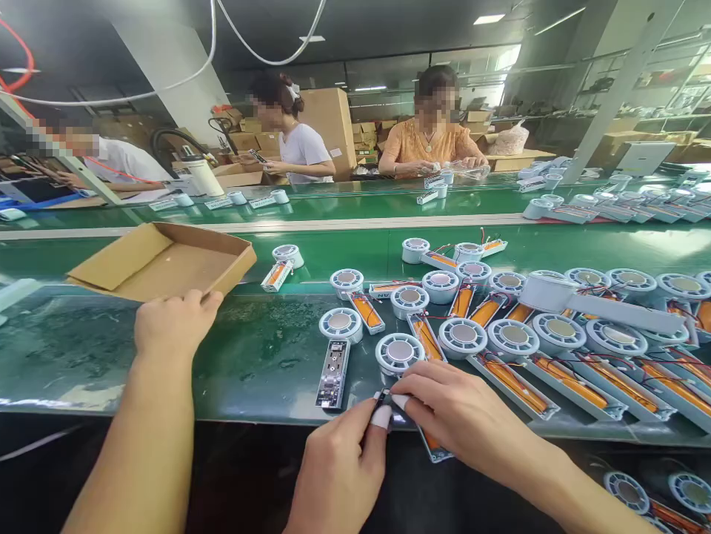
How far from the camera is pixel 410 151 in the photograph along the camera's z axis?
43.18 inches

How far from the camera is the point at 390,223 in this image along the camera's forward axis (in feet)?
3.83

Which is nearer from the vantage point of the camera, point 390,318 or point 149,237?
point 390,318

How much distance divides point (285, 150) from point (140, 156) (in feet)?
2.89

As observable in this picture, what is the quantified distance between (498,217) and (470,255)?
15.09 inches

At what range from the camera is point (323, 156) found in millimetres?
1310

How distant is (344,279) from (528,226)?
0.68 metres

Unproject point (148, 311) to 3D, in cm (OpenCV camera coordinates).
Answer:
(-28.3, 8.2, 35.2)

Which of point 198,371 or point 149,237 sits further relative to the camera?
point 149,237

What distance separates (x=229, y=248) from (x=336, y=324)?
37.2cm

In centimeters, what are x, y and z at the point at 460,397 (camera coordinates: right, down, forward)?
(8.7, 14.2, 18.5)

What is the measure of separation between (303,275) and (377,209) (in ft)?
3.55

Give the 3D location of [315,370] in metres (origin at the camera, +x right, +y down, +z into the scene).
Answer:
(-0.054, 0.190, 0.332)

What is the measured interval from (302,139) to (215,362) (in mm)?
1394

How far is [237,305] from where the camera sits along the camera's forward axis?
47.8cm

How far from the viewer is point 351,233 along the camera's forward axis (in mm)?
1315

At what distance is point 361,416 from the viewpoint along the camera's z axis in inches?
8.59

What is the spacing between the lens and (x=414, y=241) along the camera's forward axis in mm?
512

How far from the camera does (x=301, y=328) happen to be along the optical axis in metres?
0.40

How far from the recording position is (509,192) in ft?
4.17
